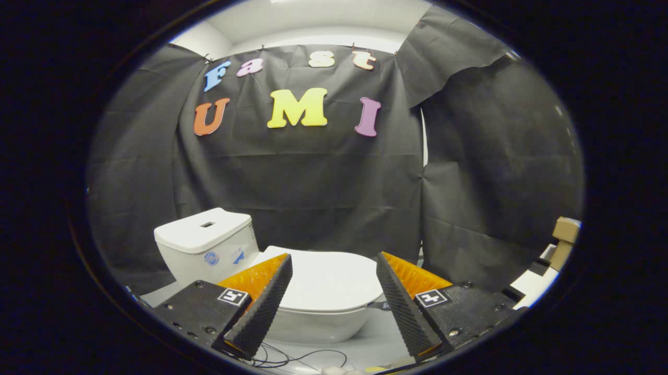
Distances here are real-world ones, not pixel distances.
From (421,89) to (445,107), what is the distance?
0.918ft

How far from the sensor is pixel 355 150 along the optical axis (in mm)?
1131

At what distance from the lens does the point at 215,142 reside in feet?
3.191

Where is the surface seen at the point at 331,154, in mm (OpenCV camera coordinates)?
(-48, -278, 1113)

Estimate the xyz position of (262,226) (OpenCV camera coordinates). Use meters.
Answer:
(-0.559, 0.302, 1.115)

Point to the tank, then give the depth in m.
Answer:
(206,245), 0.310 m

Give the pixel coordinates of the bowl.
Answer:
(319, 326)

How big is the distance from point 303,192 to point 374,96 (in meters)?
1.017

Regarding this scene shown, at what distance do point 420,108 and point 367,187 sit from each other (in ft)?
2.766

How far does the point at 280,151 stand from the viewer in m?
1.061

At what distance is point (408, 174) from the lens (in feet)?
3.627

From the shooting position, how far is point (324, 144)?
3.587ft

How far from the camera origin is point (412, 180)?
3.591ft

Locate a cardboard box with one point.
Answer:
(564, 237)

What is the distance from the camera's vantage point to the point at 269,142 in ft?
3.416

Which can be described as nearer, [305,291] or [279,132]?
[305,291]

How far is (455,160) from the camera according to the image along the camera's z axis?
2.630 feet

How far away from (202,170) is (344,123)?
1168 mm

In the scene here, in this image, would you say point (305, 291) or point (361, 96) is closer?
point (305, 291)

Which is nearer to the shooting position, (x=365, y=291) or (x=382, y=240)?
(x=365, y=291)
